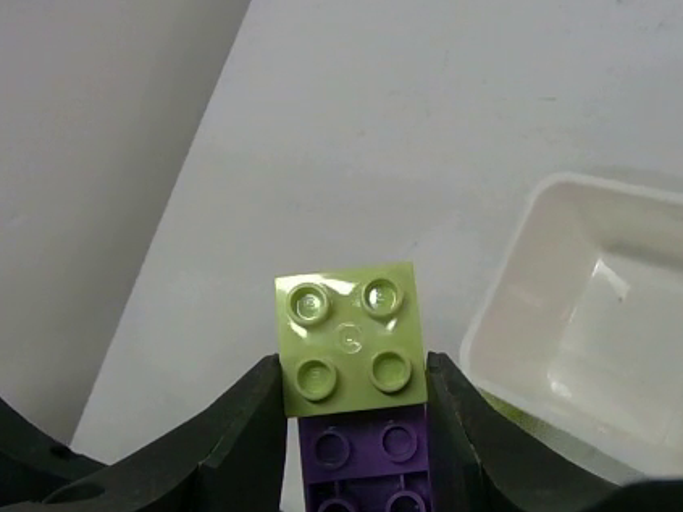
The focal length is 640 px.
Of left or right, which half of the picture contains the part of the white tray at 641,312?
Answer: right
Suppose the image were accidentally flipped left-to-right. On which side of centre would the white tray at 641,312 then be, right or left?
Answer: left
